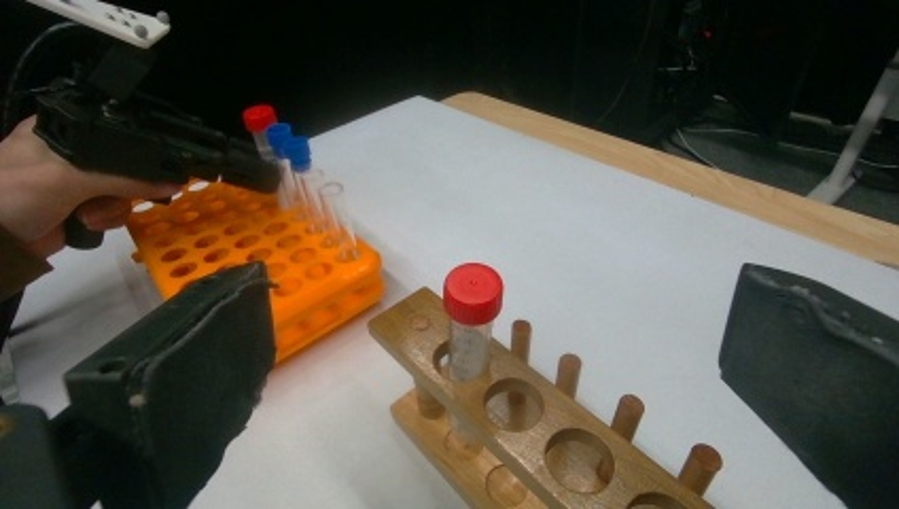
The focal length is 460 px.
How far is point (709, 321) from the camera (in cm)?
30.5
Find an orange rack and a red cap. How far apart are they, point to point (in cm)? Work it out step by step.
Orange rack: at (223, 227), depth ≈ 34.7 cm
Red cap: at (473, 285), depth ≈ 15.8 cm
Difference across the image ≈ 18.1 cm
Depth difference = 34.7 - 15.8 = 18.9 cm
Total distance = sqrt(difference across the image^2 + depth difference^2) = sqrt(18.1^2 + 18.9^2) = 26.2 cm
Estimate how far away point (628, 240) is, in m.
0.377
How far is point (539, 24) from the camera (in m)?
1.527
